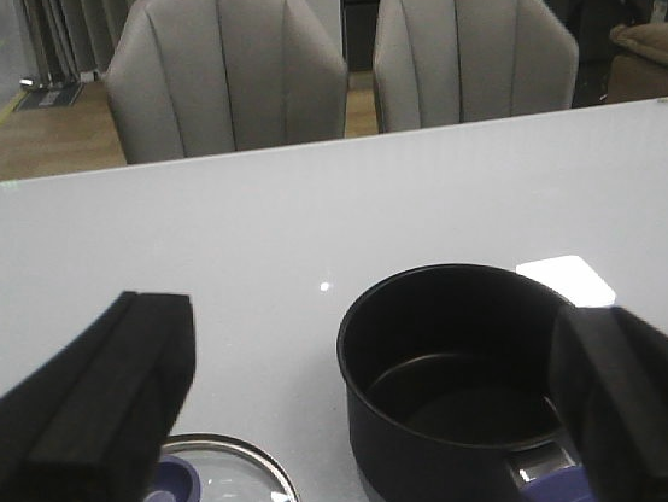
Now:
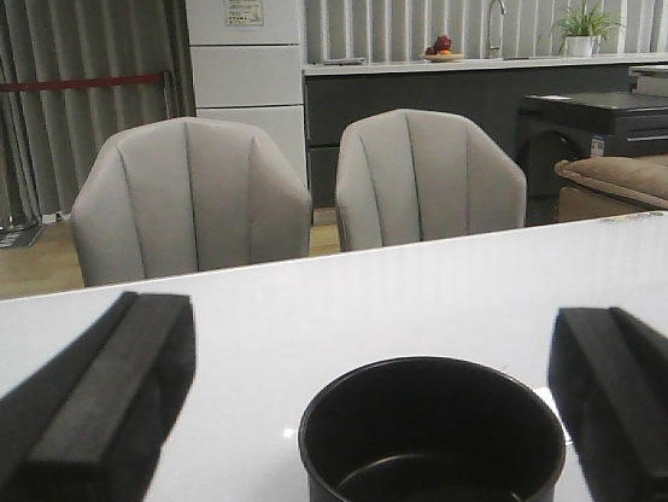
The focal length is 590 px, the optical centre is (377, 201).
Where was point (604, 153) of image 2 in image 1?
[666, 18]
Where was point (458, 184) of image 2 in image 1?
[504, 54]
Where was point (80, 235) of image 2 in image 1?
[115, 105]
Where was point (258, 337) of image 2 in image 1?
[295, 224]
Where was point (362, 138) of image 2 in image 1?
[402, 1]
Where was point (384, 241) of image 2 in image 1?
[422, 118]
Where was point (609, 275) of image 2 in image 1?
[661, 166]
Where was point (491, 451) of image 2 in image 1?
[526, 359]
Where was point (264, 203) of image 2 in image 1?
[299, 74]
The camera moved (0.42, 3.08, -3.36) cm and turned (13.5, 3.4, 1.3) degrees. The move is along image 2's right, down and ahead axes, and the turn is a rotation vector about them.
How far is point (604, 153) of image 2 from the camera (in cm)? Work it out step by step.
In image 1: (666, 18)
Lens distortion: small
Without the rotation = (666, 18) rotated by (-13.5, -3.4, -1.3) degrees = (610, 160)
Shift in y = 160 - 153 = 7 px, too small to triangulate
Depth: about 207.0 cm
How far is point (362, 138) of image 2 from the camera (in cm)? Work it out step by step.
In image 1: (402, 1)
Lens distortion: small
Without the rotation = (402, 1) rotated by (-13.5, -3.4, -1.3) degrees = (364, 147)
Shift in y = 147 - 138 = 9 px, too small to triangulate
Depth: about 140.5 cm
